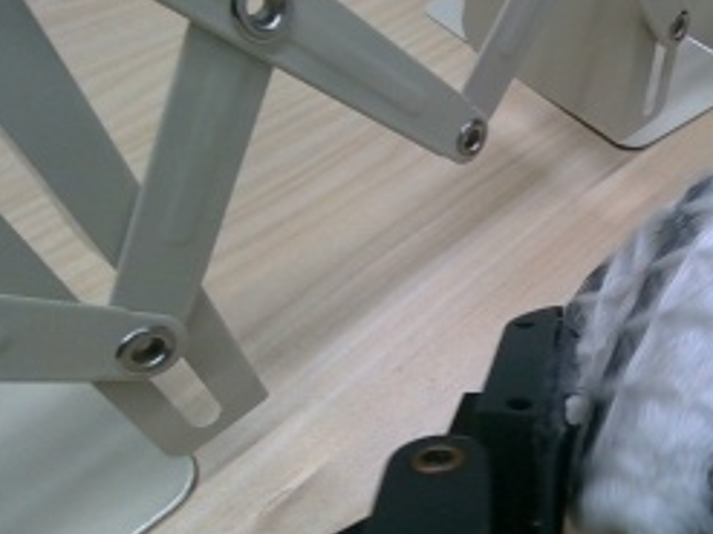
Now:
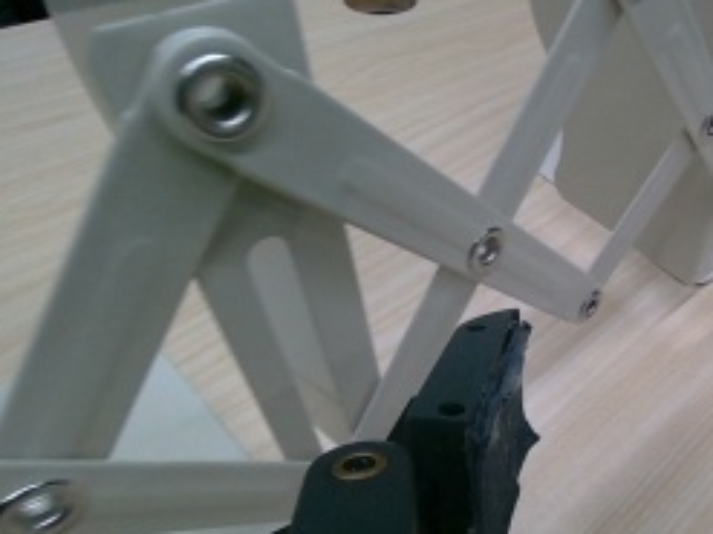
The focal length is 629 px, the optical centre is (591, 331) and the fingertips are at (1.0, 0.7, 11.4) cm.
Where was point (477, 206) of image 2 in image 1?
out of view
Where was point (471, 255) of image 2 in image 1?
[236, 10]
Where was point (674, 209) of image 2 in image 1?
[590, 40]
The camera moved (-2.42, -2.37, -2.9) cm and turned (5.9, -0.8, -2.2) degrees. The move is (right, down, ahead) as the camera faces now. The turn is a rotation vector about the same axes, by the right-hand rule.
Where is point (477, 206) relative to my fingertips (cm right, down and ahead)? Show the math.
Same point in image 1: out of view, so can't triangulate
Depth by eye ≈ 11.7 cm
Right of the camera = (x − centre x) × depth ÷ focal length = (477 − 591) × 11.7 ÷ 629 = -2.1 cm
Down from the camera = (y − centre y) × depth ÷ focal length = (206 − 331) × 11.7 ÷ 629 = -2.3 cm
Offset = (right, down, depth) − fingertips = (-2.1, -2.3, 11.7) − (1.0, 0.7, 11.4) = (-3.1, -3.0, 0.3) cm
Between the fingers? no
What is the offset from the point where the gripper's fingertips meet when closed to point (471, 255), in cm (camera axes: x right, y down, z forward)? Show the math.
Same point in image 1: (236, 10)
Lens distortion: small
With the camera's turn undone = (236, 10) rotated by (-5.9, 0.8, 2.2) degrees = (274, 78)
Shift in x = 274 − 471 = -197 px
Pixels from centre = 274 − 591 = -317 px
Depth = (focal length × move right − pixels from centre × move ahead) ÷ shift = (629 × (-2.42) − (-317) × (-2.9)) ÷ (-197) = (-1522.18 − 919.3) ÷ (-197) = -2441.48 ÷ (-197) = 12.4 cm
Right of the camera = (x − centre x) × depth ÷ focal length = (471 − 591) × 12.4 ÷ 629 = -2.4 cm
Down from the camera = (y − centre y) × depth ÷ focal length = (255 − 331) × 12.4 ÷ 629 = -1.5 cm
Offset = (right, down, depth) − fingertips = (-2.4, -1.5, 12.4) − (1.0, 0.7, 11.4) = (-3.4, -2.2, 1.0) cm
Between the fingers? no
